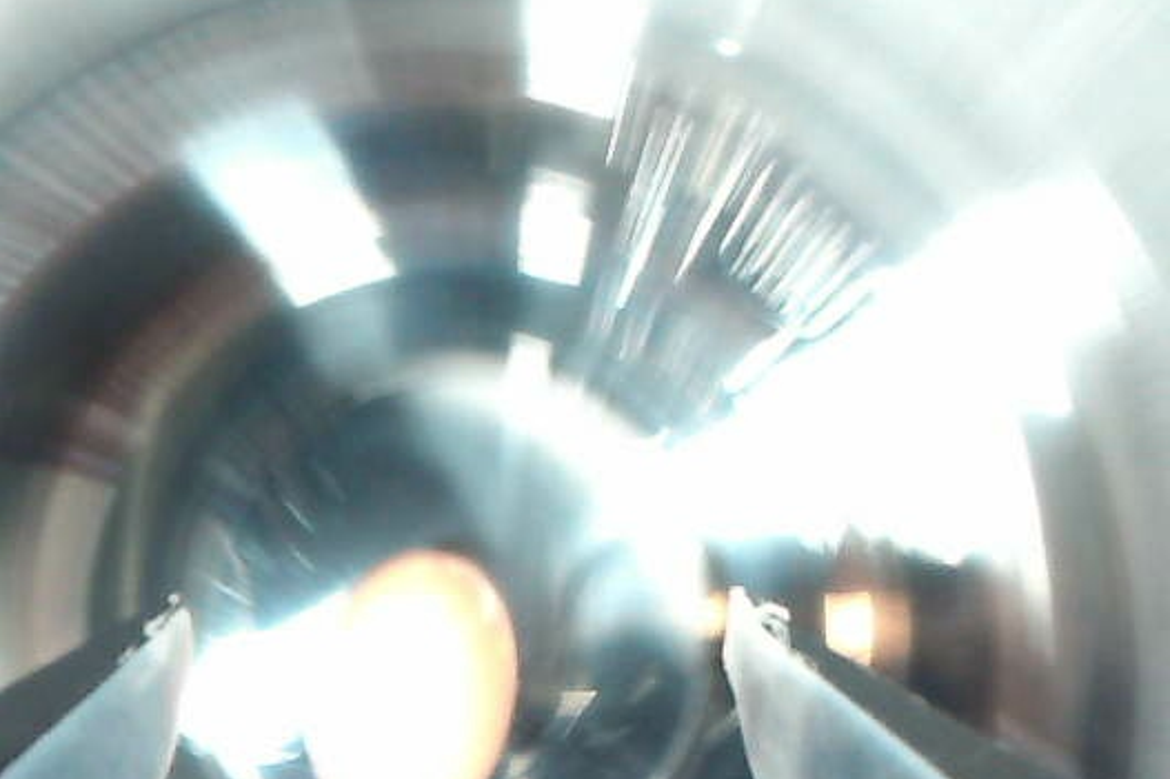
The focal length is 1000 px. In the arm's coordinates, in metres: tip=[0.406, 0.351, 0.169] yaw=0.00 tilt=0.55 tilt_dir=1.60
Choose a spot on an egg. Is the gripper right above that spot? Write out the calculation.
Egg: at (414, 689)
Spot straight below the gripper: (481, 620)
Offset right in the picture ≈ -0.017 m
Offset up in the picture ≈ -0.017 m
Picture right, in the arm's axes = (cos(yaw), sin(yaw)) = (cos(0.00), sin(0.00)) = (1.000, 0.000)
Picture up, in the arm's axes = (-sin(yaw), cos(yaw)) = (0.000, 1.000)
Move = offset right * picture right + offset up * picture up = -0.017 * (1.000, 0.000) + (-0.017) * (0.000, 1.000) = (-0.017, -0.017) m
Target = tip + move = (0.406, 0.351) + (-0.017, -0.017) = (0.389, 0.334) m
Length of the move = sqrt((-0.017)^2 + (-0.017)^2) = 0.024 m
Lined up (within 0.02 m)? 0.024 >= 0.02, so no
